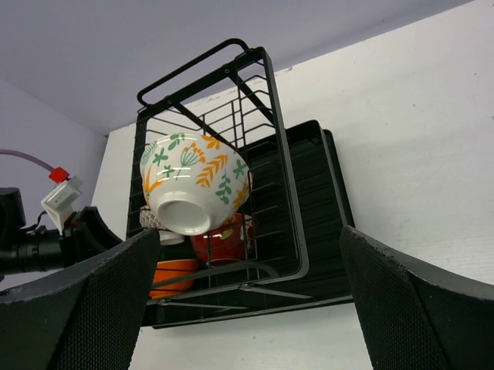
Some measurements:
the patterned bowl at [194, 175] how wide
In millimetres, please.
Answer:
99
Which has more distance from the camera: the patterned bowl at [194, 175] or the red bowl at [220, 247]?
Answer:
red bowl
